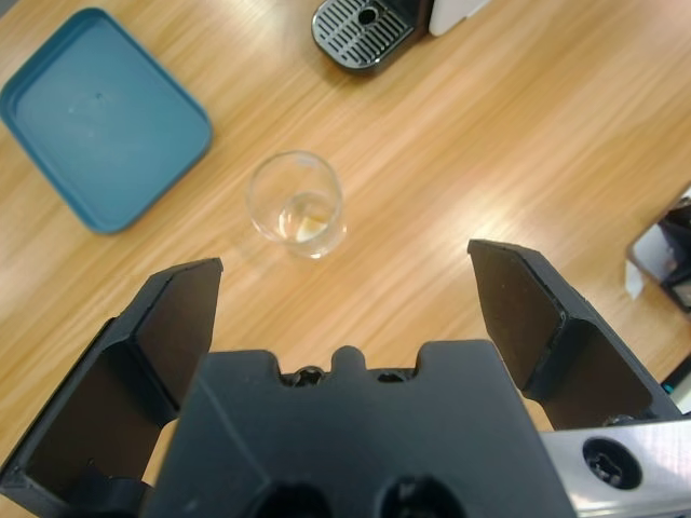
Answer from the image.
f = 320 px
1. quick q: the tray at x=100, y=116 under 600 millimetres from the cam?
Yes.
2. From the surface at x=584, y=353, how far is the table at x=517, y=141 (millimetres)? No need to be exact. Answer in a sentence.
I get 299 millimetres.
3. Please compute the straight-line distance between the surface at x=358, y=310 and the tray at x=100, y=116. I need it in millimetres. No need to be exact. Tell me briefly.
Somewhere around 344 millimetres.
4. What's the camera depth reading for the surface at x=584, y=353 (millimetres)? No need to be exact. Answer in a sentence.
It's about 74 millimetres away.
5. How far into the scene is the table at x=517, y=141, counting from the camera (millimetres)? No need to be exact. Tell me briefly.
Around 310 millimetres.
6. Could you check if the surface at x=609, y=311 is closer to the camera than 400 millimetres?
Yes.
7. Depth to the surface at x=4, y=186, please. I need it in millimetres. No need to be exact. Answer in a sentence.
Its depth is about 340 millimetres.
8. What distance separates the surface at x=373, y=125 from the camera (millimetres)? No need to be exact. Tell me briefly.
About 320 millimetres from the camera.
